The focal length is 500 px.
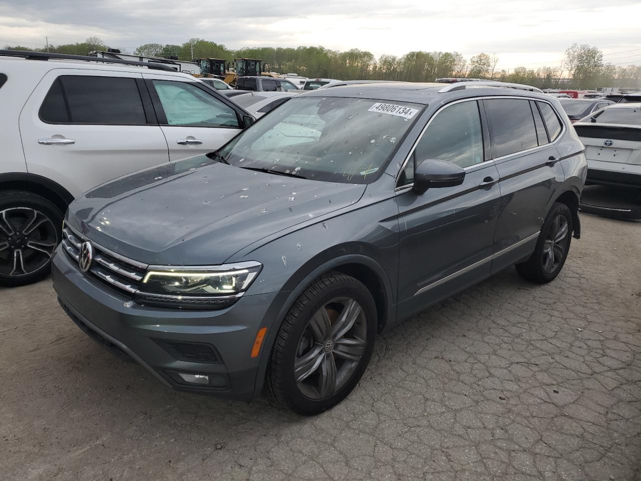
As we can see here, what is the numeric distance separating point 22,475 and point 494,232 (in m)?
3.20

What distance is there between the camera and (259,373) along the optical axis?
2.39 meters

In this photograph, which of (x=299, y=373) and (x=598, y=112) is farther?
(x=598, y=112)

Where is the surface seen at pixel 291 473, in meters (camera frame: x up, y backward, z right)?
(-1.11, -2.40, -0.14)

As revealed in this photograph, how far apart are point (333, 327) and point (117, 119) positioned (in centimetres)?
328

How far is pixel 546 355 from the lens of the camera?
11.7ft

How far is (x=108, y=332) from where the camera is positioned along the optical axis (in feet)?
7.91

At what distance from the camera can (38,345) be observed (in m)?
3.41

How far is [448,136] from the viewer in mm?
3395

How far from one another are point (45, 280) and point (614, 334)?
4.74 meters

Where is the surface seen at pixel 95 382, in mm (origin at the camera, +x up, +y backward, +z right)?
(-854, -3023, -1352)

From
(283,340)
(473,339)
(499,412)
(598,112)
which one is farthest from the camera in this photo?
(598,112)

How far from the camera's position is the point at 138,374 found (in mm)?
3133

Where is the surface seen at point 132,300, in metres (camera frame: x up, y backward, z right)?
(-0.28, -2.35, -0.88)

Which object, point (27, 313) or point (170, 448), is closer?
point (170, 448)

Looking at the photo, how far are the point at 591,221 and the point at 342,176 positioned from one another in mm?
5859

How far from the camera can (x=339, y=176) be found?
3.00m

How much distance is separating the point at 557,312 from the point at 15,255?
4.55 m

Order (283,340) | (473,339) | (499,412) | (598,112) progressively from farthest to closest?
(598,112) > (473,339) > (499,412) > (283,340)

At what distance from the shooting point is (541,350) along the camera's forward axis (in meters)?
3.63

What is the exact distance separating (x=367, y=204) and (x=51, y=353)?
2.31 metres

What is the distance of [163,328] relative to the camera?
7.37 feet

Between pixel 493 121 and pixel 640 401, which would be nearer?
pixel 640 401
